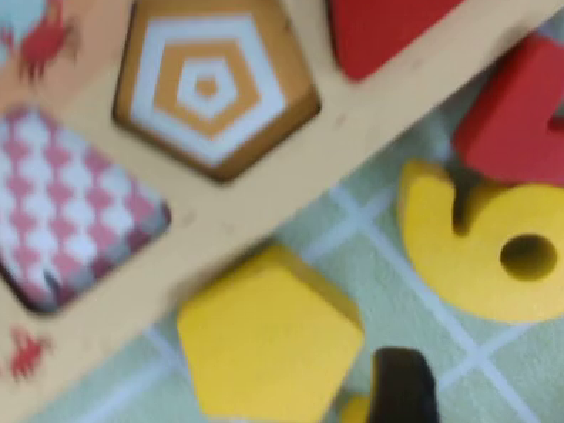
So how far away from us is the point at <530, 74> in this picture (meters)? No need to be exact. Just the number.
0.14
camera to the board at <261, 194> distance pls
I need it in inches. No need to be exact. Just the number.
6
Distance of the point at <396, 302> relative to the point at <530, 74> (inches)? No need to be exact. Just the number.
2
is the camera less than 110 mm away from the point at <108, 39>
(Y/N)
N.
